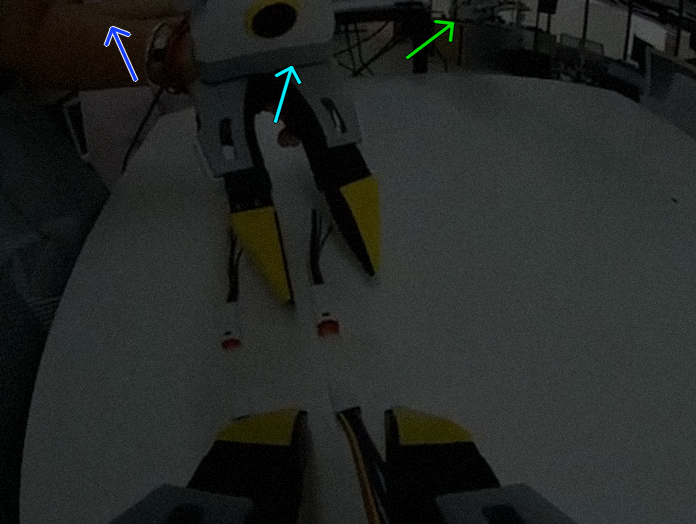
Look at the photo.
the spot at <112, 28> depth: 18.6 centimeters.
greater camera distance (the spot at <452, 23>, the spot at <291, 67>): The spot at <452, 23>.
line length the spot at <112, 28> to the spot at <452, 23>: 451.3 centimeters.
